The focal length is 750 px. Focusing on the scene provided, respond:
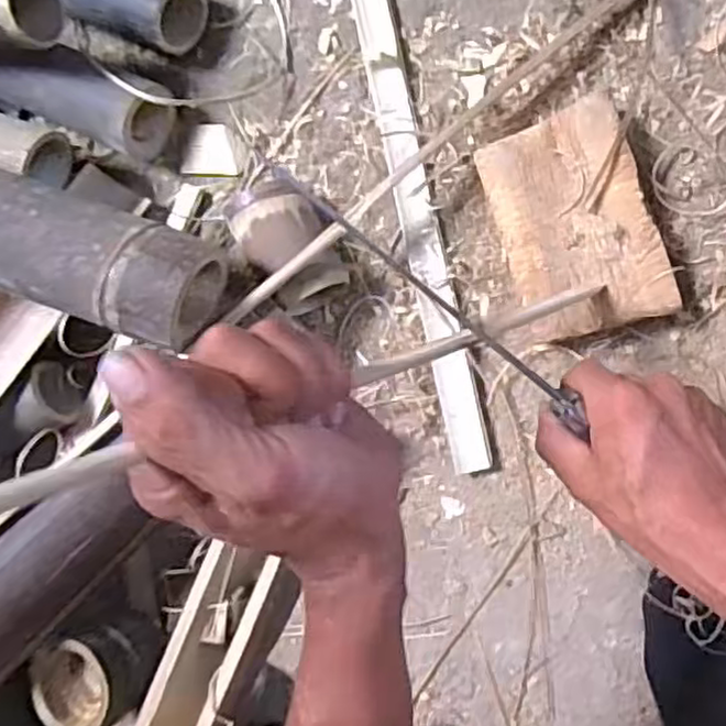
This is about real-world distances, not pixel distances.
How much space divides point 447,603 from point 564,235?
304 millimetres

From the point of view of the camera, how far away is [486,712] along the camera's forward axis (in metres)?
0.600

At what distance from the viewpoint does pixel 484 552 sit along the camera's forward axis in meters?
0.599

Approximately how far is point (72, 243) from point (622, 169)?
15.19 inches

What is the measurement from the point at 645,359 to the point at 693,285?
0.223 ft

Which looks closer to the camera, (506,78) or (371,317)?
(506,78)

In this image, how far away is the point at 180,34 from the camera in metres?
0.657

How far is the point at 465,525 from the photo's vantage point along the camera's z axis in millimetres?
604

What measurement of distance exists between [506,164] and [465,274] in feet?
0.320

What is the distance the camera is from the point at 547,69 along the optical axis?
0.558 metres

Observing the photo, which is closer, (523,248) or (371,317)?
(523,248)

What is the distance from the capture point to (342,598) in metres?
0.308

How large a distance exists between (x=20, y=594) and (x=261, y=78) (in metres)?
0.433

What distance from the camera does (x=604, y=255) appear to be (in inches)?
20.46

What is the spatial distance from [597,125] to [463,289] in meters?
0.166

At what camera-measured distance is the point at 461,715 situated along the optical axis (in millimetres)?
606

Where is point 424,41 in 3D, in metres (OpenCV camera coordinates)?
(0.055, -0.270, 0.598)

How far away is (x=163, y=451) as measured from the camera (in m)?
0.264

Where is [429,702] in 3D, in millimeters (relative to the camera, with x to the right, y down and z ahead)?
(61, 262, 612)

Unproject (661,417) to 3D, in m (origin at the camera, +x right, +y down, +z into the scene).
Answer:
(0.148, 0.026, 0.348)
